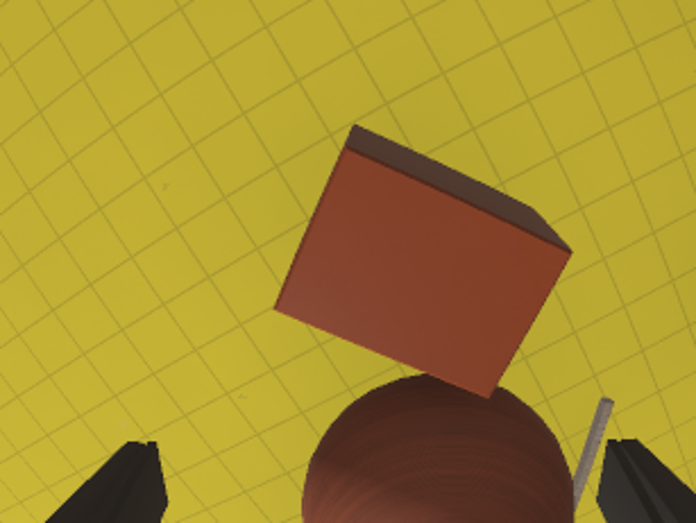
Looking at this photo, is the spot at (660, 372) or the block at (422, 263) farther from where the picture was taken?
The spot at (660, 372), by depth.
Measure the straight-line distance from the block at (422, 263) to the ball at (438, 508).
About 5 cm.
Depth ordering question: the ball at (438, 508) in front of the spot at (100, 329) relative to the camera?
Yes
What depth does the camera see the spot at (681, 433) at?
I'd say 18 cm.
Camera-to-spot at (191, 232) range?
That's 17 cm.
